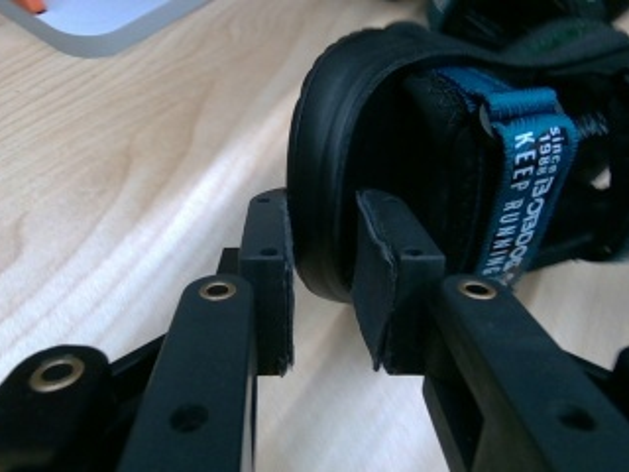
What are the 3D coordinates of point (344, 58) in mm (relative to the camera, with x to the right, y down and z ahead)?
(7, -44, 106)

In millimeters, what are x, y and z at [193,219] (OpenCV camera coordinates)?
(-48, -7, 167)

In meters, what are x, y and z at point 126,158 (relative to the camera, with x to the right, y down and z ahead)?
(-0.079, -0.033, 0.176)

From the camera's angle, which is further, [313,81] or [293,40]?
[293,40]

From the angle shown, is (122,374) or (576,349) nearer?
(122,374)

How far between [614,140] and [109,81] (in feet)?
0.65

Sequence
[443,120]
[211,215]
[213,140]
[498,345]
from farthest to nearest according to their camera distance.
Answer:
[213,140]
[211,215]
[443,120]
[498,345]

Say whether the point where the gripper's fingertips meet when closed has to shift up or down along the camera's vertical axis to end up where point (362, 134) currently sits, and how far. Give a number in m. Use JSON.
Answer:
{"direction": "up", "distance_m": 0.020}

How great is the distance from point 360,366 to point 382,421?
0.062ft

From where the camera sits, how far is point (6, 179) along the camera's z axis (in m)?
0.16

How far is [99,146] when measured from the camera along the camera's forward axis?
176 millimetres

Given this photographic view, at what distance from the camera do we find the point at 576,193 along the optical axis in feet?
0.40

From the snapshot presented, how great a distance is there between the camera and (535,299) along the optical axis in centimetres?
18.3

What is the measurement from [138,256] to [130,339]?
0.03 meters

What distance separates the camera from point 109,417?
6.0cm

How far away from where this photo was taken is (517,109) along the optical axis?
0.10 meters

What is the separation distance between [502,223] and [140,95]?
0.17 m

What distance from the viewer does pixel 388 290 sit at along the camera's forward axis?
82 mm

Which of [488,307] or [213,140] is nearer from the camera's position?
[488,307]

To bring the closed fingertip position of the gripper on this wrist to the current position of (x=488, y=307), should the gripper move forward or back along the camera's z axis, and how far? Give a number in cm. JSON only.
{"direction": "back", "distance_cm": 3.7}

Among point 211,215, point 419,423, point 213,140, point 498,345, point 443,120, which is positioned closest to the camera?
point 498,345

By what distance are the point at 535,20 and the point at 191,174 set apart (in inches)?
8.86

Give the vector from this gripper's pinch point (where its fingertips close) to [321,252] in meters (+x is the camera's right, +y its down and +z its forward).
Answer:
(0.002, 0.009, 0.002)

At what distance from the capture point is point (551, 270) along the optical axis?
19.4cm

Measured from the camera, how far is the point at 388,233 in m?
0.09

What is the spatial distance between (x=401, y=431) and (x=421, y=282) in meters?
0.08

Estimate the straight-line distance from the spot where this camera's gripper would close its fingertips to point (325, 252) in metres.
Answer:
0.009
